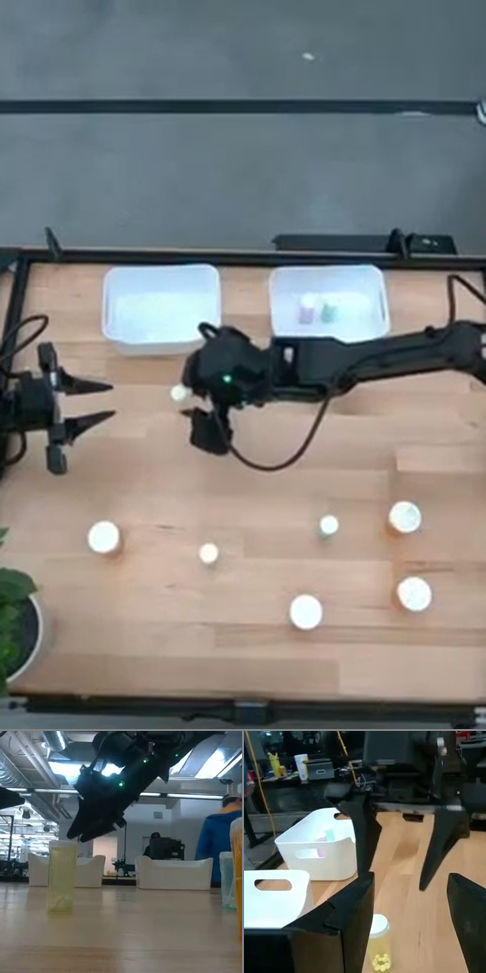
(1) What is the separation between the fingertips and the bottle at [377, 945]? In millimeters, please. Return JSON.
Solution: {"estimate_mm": 164}
